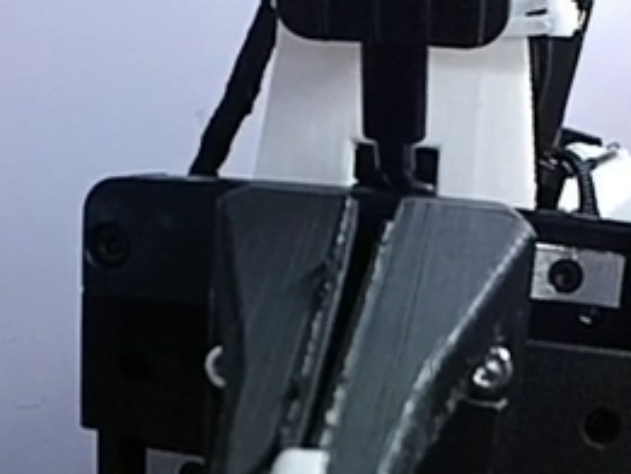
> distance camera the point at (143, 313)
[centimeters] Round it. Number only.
14
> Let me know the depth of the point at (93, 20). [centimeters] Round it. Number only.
68
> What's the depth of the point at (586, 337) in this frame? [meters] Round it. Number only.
0.14
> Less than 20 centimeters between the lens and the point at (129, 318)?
yep
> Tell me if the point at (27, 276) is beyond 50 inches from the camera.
nope
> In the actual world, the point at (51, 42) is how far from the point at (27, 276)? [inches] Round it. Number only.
8
